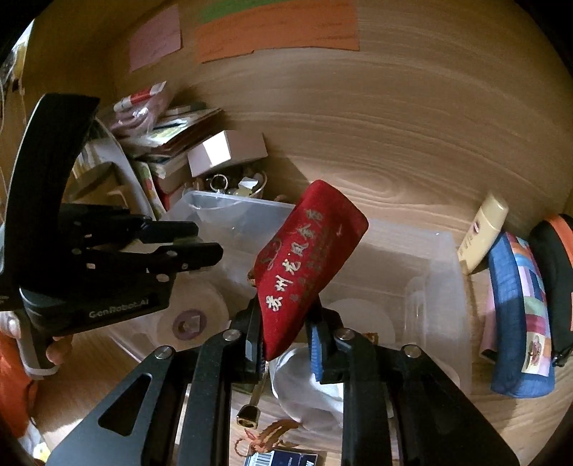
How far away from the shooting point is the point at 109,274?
83mm

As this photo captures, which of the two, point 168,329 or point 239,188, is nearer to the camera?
point 168,329

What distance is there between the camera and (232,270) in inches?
9.22

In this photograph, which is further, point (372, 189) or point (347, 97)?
point (372, 189)

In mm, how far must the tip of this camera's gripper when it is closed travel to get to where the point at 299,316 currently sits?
43

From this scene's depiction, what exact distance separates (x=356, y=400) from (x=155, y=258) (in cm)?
12.1

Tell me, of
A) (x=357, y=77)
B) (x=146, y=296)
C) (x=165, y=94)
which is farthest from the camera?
(x=165, y=94)

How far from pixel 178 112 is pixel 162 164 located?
0.08m

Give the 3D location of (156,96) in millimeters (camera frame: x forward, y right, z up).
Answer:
(210, -164, 184)

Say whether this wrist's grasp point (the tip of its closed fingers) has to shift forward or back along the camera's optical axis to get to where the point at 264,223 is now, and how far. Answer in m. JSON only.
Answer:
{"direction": "forward", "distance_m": 0.081}

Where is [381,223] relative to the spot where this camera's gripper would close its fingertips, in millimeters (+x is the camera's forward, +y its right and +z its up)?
(35, 78, 48)

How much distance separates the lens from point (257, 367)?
0.07 m

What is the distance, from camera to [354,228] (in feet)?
0.33

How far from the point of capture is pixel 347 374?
0.06m

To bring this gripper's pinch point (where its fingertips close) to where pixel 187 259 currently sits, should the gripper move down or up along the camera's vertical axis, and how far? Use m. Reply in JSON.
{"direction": "up", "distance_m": 0.022}

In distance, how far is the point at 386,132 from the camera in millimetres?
196

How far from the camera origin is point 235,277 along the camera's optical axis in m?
0.23

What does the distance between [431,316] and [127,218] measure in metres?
0.25

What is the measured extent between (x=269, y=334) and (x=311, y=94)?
232mm

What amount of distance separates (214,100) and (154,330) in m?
0.28

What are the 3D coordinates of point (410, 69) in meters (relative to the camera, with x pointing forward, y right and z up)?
(0.138, 0.122, 0.161)

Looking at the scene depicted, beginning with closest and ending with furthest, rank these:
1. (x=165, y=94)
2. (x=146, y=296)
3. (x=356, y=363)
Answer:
(x=356, y=363), (x=146, y=296), (x=165, y=94)

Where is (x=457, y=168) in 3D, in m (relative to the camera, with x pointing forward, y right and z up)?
(0.176, 0.190, 0.075)

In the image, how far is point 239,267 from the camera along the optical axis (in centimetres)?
23.6

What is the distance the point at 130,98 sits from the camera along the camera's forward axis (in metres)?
0.21

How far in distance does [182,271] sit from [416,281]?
203 mm

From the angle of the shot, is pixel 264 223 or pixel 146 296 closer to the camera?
pixel 146 296
